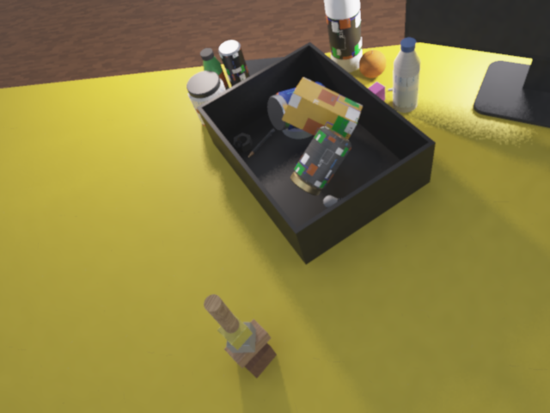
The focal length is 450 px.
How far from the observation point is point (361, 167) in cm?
94.1

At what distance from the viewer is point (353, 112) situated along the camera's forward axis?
840mm

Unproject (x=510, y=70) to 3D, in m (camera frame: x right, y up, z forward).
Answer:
(0.523, 0.301, 0.995)

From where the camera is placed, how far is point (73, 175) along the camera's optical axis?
110.7 centimetres

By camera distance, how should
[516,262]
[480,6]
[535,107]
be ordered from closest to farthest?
[516,262]
[480,6]
[535,107]

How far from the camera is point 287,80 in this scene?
104.8 cm

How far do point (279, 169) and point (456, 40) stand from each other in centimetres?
45.7

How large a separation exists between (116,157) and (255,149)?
0.36 meters

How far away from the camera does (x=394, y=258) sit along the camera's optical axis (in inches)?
32.19

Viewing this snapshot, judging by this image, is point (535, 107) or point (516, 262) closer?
point (516, 262)

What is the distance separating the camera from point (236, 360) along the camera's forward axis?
68.9 cm

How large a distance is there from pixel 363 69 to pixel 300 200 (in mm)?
371

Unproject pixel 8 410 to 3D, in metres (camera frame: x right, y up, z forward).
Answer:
(-0.481, -0.368, 0.806)

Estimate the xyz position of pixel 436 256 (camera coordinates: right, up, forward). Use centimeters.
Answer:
(29.1, -9.0, 80.3)

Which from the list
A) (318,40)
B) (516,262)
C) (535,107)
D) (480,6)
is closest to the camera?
(516,262)

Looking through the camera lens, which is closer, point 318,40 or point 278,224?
point 278,224

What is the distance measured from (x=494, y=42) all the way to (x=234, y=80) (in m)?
0.58

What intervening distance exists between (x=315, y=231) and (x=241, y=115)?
0.40 metres

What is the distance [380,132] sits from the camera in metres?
0.94

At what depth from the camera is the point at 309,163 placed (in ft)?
2.61

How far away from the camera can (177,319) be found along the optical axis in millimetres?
838

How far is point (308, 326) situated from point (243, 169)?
31.8cm
